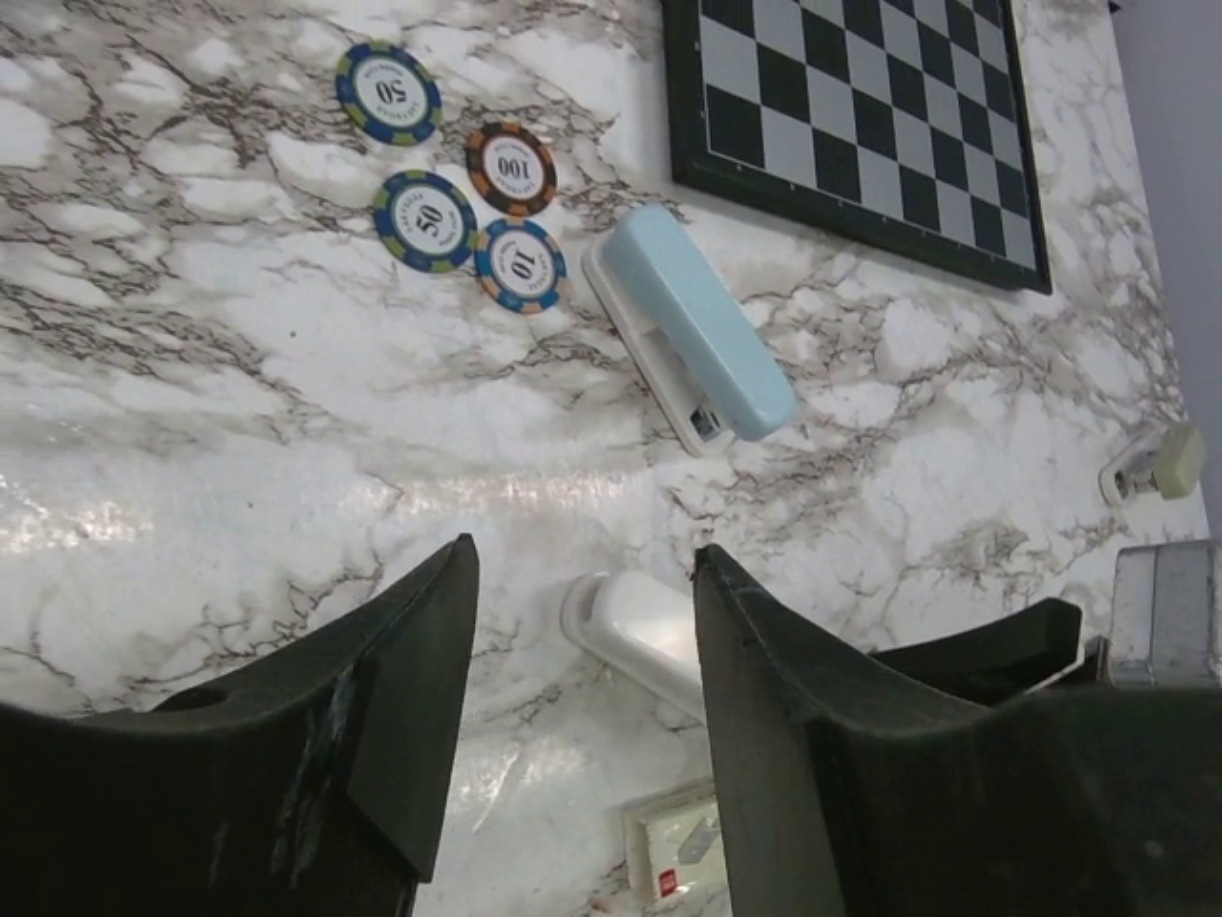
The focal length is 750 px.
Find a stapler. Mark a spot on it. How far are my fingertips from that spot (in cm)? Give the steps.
Where the fingertips would meet: pixel (584, 562), depth ~ 14.9 cm
Stapler: pixel (718, 386), depth ~ 29.6 cm
Ahead = object depth - fingertip depth = 29.6 - 14.9 = 14.7 cm
Right of the fingertips ~ 4.7 cm
Down from the fingertips ~ -5.1 cm
Total distance = sqrt(ahead**2 + right**2 + down**2) = sqrt(14.7**2 + 4.7**2 + (-5.1)**2) = 16.3 cm
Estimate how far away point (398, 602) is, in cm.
10.9
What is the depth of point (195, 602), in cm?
22.2
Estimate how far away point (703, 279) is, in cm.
29.8
